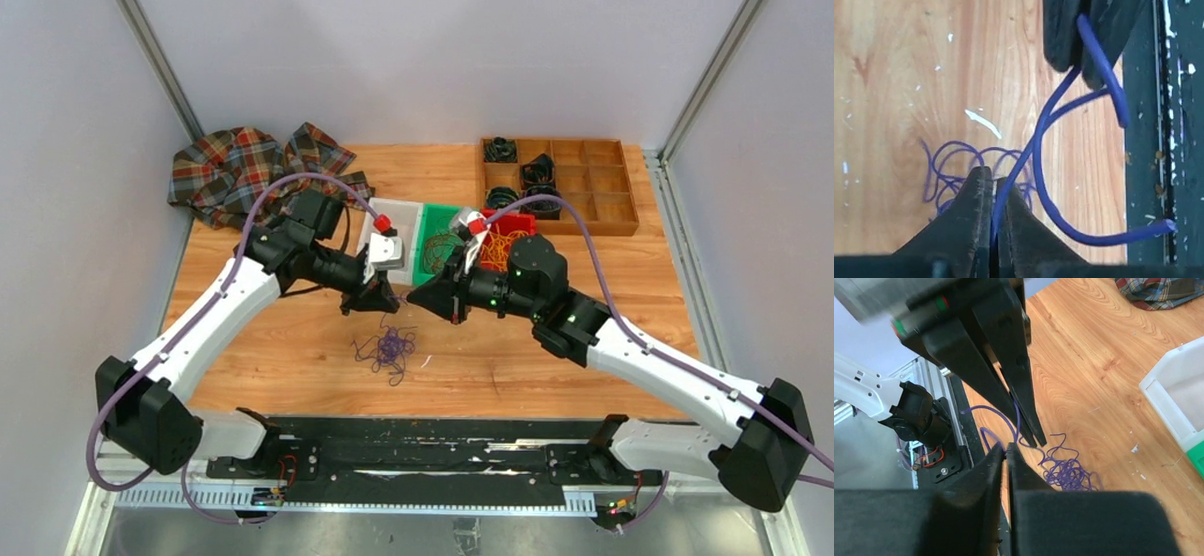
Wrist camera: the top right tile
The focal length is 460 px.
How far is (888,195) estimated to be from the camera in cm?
33.6

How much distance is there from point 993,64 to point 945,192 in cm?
10.4

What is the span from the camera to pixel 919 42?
35.2cm

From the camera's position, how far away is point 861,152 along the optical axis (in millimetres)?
336

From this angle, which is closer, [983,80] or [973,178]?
[973,178]

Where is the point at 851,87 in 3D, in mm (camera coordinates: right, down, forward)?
(-126, -39, 340)

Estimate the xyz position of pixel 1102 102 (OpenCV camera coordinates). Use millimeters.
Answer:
(65, -29, 370)

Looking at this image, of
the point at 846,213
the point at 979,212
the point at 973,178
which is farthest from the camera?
the point at 846,213

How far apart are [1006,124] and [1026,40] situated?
2.72 inches

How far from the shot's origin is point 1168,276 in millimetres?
35

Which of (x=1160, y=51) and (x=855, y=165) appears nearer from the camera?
(x=855, y=165)

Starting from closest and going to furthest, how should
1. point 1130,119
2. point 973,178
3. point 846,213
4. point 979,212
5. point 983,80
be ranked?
1. point 979,212
2. point 973,178
3. point 846,213
4. point 983,80
5. point 1130,119

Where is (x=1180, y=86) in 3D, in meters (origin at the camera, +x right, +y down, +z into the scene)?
(0.130, -0.043, 0.383)

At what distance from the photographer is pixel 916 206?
33.8 cm

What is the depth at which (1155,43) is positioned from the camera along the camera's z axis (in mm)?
388

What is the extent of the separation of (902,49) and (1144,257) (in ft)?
0.827

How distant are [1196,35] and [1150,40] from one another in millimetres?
38

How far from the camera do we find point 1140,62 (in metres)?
0.385

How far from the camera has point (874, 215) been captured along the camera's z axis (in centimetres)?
33.3

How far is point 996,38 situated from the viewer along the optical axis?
1.186ft

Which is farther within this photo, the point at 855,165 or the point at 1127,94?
the point at 1127,94

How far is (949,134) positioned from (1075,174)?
101mm
